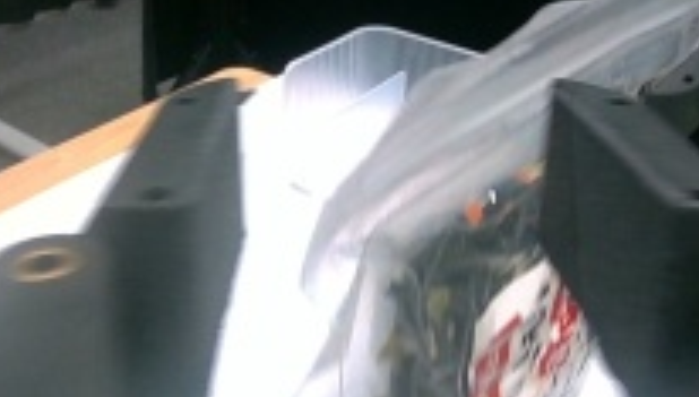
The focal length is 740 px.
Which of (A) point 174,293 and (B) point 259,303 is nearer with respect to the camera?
(A) point 174,293

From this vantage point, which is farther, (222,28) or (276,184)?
(222,28)

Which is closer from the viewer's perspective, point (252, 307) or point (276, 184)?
point (252, 307)

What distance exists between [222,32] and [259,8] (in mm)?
96

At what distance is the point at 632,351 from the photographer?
8.6 cm

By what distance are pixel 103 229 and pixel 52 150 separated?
0.568m

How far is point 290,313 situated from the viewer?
44.9 centimetres

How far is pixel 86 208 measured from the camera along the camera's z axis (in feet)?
1.712

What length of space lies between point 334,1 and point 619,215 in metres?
1.326

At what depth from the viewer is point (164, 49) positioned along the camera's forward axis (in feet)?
5.251

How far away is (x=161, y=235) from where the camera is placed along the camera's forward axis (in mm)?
81

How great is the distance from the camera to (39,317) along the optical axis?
67 millimetres

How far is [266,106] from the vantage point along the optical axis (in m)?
0.677

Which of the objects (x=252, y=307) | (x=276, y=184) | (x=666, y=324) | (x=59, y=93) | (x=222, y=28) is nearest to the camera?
(x=666, y=324)

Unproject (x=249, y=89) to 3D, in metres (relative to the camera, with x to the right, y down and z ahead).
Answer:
(-0.100, -0.109, 0.733)

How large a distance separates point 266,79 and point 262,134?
5.86 inches

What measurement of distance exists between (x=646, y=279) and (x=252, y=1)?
1.546 metres

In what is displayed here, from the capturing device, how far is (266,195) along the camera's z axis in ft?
1.821

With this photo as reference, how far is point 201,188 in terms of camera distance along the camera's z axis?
3.33 inches

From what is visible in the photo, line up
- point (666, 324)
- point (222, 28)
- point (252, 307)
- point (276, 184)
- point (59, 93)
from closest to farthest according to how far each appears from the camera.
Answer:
point (666, 324)
point (252, 307)
point (276, 184)
point (222, 28)
point (59, 93)

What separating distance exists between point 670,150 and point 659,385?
2.7 centimetres

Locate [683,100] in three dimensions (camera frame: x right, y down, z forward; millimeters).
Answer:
(92, -27, 202)

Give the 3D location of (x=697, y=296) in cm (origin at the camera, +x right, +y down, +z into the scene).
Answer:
(3.7, 1.0, 7.8)
